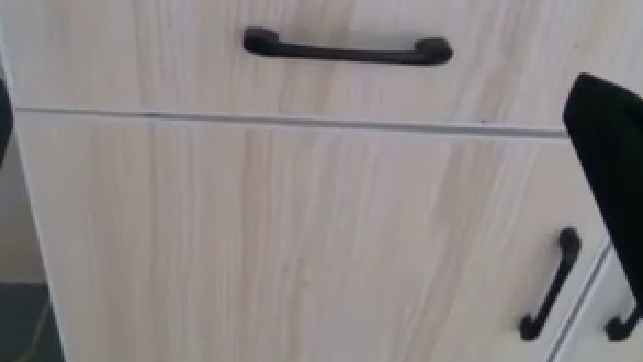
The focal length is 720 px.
- Which is closer: the spot at (422, 121), the spot at (580, 319)?
- the spot at (422, 121)
- Tell me how much more distant the spot at (407, 354) is than the spot at (626, 174). Give it in cm. Round it. Write numbers in words.
- fifty-four centimetres
- The spot at (205, 80) is how far from the camera? Give it in cm. Round it. Write numbers in words.
- forty-four centimetres
